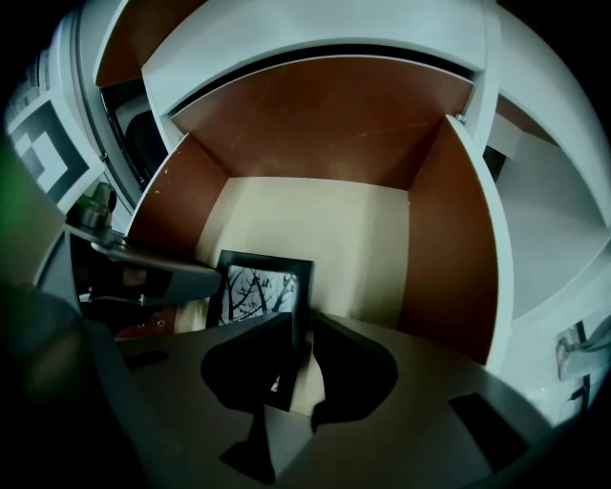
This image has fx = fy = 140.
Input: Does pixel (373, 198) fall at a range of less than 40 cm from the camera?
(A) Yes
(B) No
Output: A
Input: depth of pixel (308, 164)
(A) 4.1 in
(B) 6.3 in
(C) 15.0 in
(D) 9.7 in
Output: B
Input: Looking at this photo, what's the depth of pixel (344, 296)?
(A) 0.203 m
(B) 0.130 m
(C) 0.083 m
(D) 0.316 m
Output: B
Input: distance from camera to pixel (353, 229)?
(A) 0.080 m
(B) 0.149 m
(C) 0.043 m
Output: B
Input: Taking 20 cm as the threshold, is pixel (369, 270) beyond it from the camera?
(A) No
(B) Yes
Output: A
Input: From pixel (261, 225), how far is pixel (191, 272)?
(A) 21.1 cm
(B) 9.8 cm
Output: B
